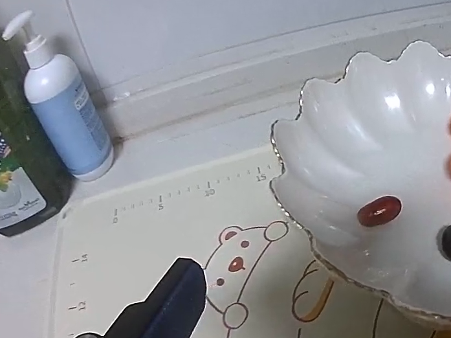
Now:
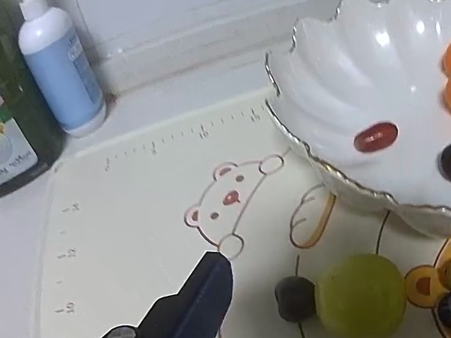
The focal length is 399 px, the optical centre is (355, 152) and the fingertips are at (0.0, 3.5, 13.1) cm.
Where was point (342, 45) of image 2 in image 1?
[350, 108]
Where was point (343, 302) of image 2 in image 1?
out of view
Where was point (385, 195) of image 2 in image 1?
[381, 292]
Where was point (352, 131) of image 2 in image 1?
[356, 205]
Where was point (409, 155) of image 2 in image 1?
[411, 232]
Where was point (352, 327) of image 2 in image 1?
out of view
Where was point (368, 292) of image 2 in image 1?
out of view
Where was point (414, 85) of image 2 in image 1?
[421, 151]
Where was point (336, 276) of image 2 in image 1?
out of view
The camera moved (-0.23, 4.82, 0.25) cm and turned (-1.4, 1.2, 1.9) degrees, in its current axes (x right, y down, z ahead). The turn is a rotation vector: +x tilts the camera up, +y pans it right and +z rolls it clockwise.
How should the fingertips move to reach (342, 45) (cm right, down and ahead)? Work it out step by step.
In image 1: (350, 108)
Lens distortion: small
With the camera's turn undone = (350, 108) rotated by (1.4, -1.2, -1.9) degrees = (340, 98)
Disparity in y = 98 - 45 = 53 px
Pixels from centre = 98 - 152 = -54 px
Depth = (focal length · move down - pixels from centre · move ahead) / disparity = (399 · 4.82 - (-54) · 0.25) / 53 = (1923.18 - (-13.5)) / 53 = 1936.68 / 53 = 36.5 cm
Right of the camera ≈ -1.2 cm
Down from the camera ≈ -10.0 cm
From the fingertips = (right, down, depth) - fingertips = (-1.2, -10.0, 36.5) - (0.0, 3.5, 13.1) = (-1.2, -13.5, 23.4) cm
Between the fingers? no
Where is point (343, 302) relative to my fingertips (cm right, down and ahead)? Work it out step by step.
In image 1: out of view, so can't triangulate
Estimated depth ≈ 18.6 cm
Right of the camera ≈ -0.6 cm
Down from the camera ≈ 7.4 cm
From the fingertips = (right, down, depth) - fingertips = (-0.6, 7.4, 18.6) - (0.0, 3.5, 13.1) = (-0.6, 3.9, 5.5) cm
Between the fingers? no
